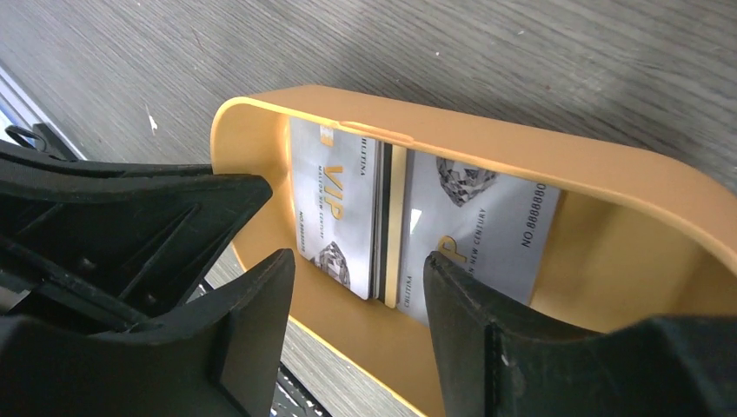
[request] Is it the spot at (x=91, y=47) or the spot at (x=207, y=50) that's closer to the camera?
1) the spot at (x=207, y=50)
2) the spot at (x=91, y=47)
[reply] 1) the spot at (x=207, y=50)
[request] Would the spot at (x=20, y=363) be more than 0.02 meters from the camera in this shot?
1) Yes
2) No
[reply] 1) Yes
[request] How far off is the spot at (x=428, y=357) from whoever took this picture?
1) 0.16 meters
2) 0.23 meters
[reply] 1) 0.16 meters
